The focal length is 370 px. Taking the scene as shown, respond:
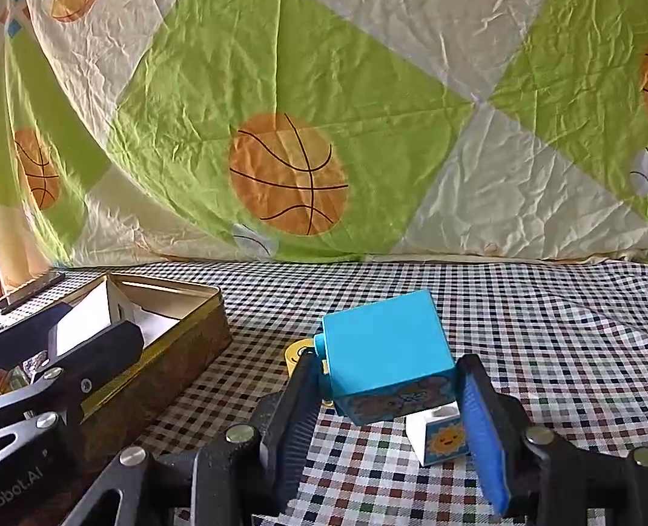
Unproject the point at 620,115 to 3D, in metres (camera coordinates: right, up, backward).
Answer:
(0.370, 0.196, -0.338)

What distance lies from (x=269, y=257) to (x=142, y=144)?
260 mm

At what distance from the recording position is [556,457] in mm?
57

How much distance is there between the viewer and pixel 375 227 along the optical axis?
462 mm

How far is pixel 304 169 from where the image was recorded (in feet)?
1.481

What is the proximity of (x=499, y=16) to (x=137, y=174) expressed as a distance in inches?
21.43

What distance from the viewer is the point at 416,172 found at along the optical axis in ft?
1.400

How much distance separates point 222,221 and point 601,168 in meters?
0.519

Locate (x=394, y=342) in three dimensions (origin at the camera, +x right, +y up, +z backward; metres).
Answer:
(0.021, -0.025, -0.112)

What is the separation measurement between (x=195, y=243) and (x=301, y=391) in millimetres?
498

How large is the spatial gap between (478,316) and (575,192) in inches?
8.77

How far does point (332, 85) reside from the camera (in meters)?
0.410

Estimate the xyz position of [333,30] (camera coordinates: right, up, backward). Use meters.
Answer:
(0.000, 0.278, -0.386)

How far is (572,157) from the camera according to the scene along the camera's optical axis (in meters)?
0.374

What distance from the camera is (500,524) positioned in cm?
13.9

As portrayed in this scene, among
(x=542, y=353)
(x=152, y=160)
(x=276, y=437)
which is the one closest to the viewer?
(x=276, y=437)

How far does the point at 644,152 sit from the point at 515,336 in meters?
0.332

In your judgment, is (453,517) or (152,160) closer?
(453,517)

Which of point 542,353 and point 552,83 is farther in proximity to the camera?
point 552,83

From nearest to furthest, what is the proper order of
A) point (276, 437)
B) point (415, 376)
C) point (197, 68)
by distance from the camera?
1. point (276, 437)
2. point (415, 376)
3. point (197, 68)

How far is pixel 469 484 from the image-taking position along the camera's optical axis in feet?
0.555

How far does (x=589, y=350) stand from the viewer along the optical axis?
0.259 metres

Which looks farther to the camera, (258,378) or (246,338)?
(246,338)
